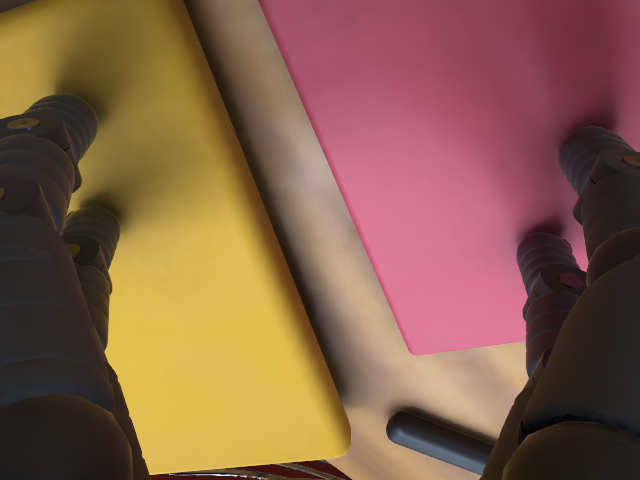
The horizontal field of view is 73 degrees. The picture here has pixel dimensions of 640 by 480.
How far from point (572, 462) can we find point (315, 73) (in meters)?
0.114

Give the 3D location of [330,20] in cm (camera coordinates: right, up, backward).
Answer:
(0.3, 6.0, -11.9)

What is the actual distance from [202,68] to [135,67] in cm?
1.8

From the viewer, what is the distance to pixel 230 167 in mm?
138

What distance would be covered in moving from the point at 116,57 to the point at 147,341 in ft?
0.365

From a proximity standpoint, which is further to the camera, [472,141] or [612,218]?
[472,141]

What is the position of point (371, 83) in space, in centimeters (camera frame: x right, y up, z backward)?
(1.5, 4.6, -12.8)

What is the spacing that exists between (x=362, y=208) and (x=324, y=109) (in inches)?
1.48

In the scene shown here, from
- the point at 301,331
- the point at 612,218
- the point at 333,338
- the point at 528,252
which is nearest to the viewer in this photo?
the point at 612,218

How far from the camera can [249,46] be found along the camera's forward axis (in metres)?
0.135

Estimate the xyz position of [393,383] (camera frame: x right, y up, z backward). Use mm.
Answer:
(38, -73, -222)

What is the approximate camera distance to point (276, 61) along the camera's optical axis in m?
0.136

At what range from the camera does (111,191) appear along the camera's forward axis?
0.142 m

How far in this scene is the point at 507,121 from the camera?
128 mm

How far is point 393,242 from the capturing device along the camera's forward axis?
160 millimetres

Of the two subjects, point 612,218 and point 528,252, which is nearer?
point 612,218

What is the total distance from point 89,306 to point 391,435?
0.176m

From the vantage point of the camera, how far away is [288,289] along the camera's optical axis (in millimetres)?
168

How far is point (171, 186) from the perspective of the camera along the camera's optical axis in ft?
0.458

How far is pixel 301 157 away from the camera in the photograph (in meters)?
0.154

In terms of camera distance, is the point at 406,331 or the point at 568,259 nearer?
the point at 568,259

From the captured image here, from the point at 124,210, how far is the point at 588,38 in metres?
0.146

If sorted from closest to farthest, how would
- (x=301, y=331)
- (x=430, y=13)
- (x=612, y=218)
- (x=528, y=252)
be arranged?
(x=612, y=218) → (x=430, y=13) → (x=528, y=252) → (x=301, y=331)
